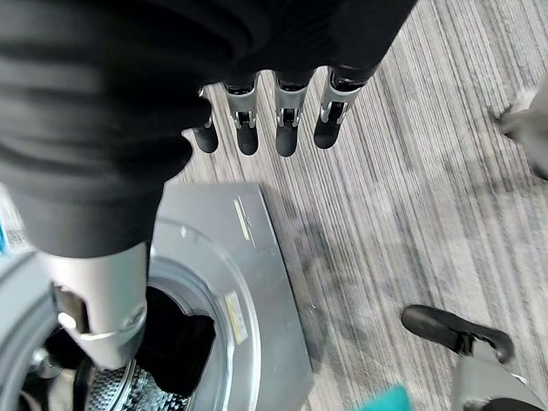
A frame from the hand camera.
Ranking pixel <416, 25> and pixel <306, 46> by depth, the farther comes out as pixel <416, 25>.
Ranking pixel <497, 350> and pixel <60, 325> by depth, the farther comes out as pixel <497, 350>.
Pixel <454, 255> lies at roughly 53 cm from the camera.
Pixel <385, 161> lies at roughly 57 cm from the camera.
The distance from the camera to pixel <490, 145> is 50 cm.
